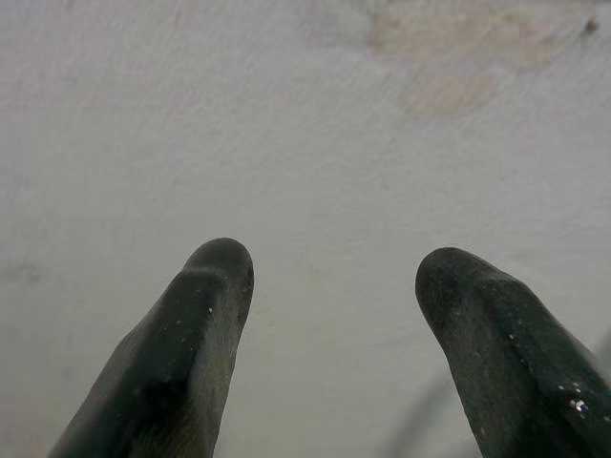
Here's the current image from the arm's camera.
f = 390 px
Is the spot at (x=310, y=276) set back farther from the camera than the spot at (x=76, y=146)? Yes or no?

Yes.

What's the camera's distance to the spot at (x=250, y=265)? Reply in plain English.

From where the picture was taken, the spot at (x=250, y=265) is about 0.104 m away.

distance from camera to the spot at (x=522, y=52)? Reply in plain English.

The distance from the camera to the spot at (x=522, y=52) is 0.159 m.

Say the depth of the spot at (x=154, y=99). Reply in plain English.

From the lens, the spot at (x=154, y=99) is about 0.181 m away.

